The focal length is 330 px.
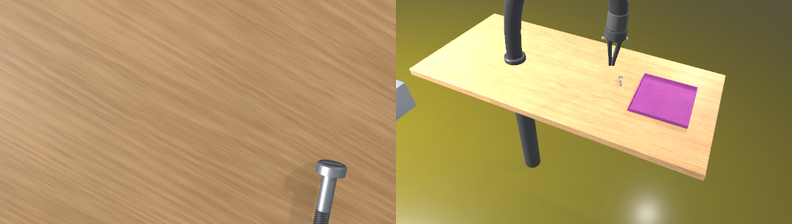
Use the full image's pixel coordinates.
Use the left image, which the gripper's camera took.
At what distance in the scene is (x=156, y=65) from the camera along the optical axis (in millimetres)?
180

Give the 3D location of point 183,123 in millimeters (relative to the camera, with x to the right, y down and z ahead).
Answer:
(-7, 6, 182)

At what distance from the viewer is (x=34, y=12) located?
18.8cm

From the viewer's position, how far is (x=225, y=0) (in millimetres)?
170

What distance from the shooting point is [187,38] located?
0.577ft

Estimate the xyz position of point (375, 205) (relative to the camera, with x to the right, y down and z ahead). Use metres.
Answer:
(0.097, 0.051, 0.170)

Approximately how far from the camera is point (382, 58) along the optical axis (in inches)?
6.30

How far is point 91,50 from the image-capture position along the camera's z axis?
185mm

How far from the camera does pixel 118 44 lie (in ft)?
0.598

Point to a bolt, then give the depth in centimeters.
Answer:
[324, 206], 16.3 centimeters

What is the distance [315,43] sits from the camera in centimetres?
16.5
